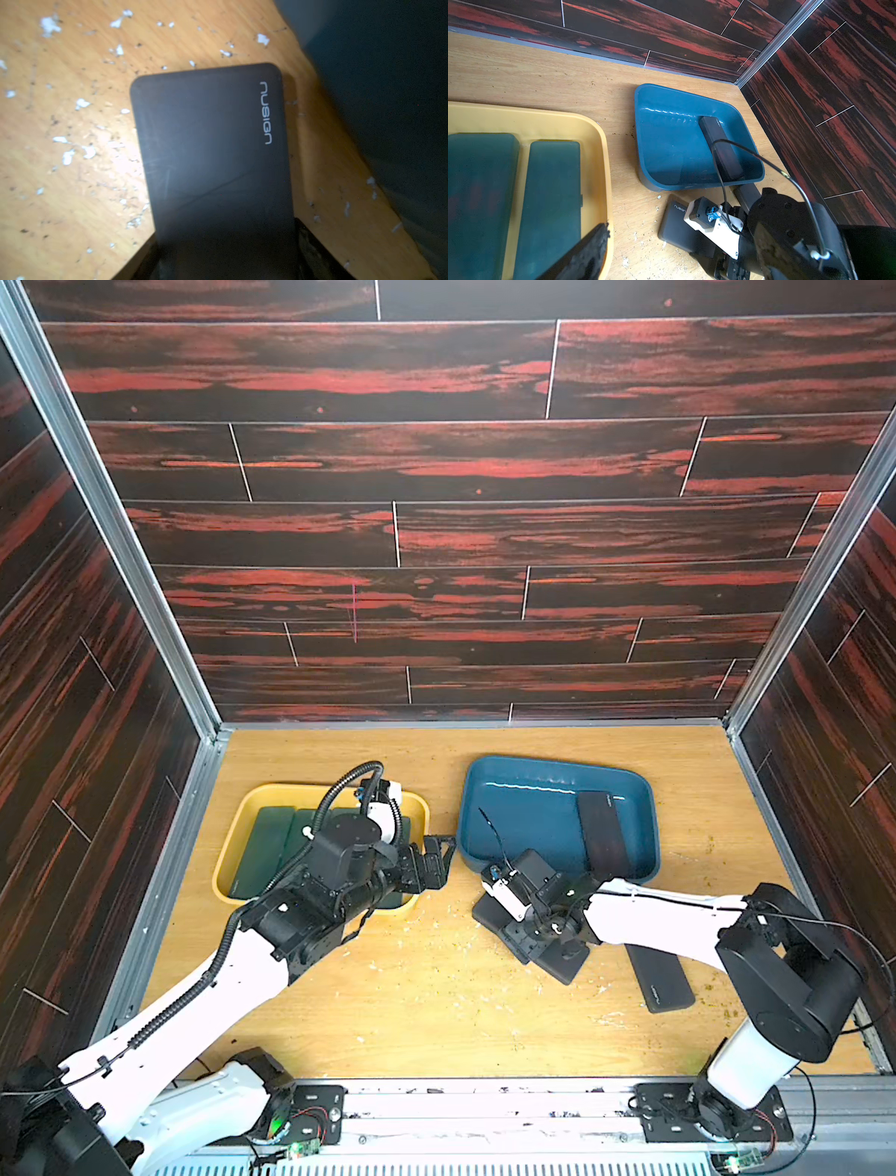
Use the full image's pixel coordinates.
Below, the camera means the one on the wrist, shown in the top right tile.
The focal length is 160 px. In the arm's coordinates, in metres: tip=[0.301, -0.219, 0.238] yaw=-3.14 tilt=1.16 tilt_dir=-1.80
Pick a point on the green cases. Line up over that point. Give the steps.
Green cases: pixel (552, 194)
Going straight down, the gripper lands at: (612, 251)
Gap right in the image ≈ -0.106 m
Gap up in the image ≈ 0.063 m
Image right, in the arm's axes = (cos(yaw), sin(yaw)) = (cos(-3.14), sin(-3.14)) = (-1.000, -0.002)
Image up, in the arm's axes = (-sin(yaw), cos(yaw)) = (0.002, -1.000)
Move = gap right × image right + gap up × image up = -0.106 × (-1.000, -0.002) + 0.063 × (0.002, -1.000) = (0.106, -0.063) m
Target = tip + move = (0.301, -0.219) + (0.106, -0.063) = (0.407, -0.282) m
Distance to move = √(0.106² + (-0.063)²) = 0.123 m
Lined up before moving (within 0.02 m)? 0.123 ≥ 0.02, so no
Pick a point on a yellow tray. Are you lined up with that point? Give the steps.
Yellow tray: pixel (603, 145)
Going straight down, the gripper lands at: (612, 251)
Gap right in the image ≈ -0.059 m
Gap up in the image ≈ 0.133 m
Image right, in the arm's axes = (cos(yaw), sin(yaw)) = (cos(-3.14), sin(-3.14)) = (-1.000, -0.002)
Image up, in the arm's axes = (-sin(yaw), cos(yaw)) = (0.002, -1.000)
Move = gap right × image right + gap up × image up = -0.059 × (-1.000, -0.002) + 0.133 × (0.002, -1.000) = (0.059, -0.133) m
Target = tip + move = (0.301, -0.219) + (0.059, -0.133) = (0.360, -0.352) m
Distance to move = √(0.059² + (-0.133)²) = 0.145 m
Lined up (within 0.02 m)? 0.145 ≥ 0.02, so no
